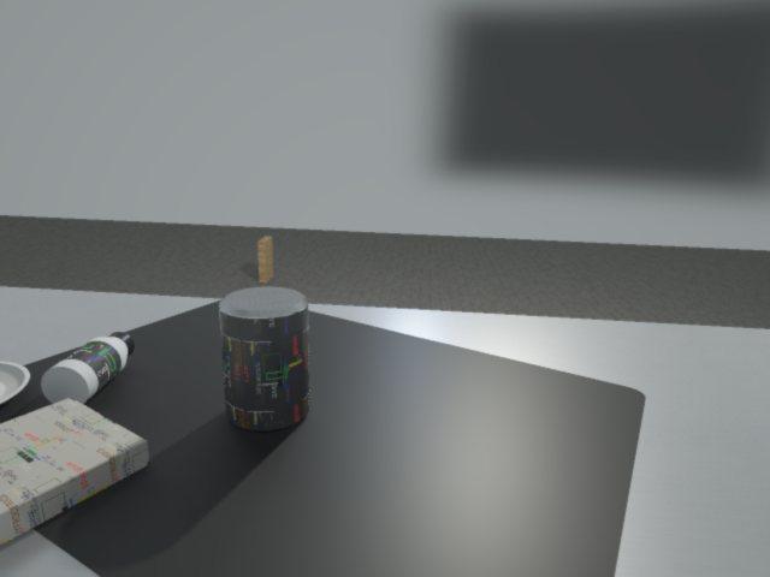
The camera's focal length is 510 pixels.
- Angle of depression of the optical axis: 17 deg
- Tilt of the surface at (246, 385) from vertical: 0 deg
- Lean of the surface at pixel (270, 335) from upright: 0 deg
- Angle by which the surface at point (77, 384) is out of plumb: 0 deg
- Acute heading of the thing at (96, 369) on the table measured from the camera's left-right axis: 90 deg
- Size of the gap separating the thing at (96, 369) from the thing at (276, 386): 12.1 cm
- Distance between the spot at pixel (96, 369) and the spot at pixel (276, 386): 18.3 cm
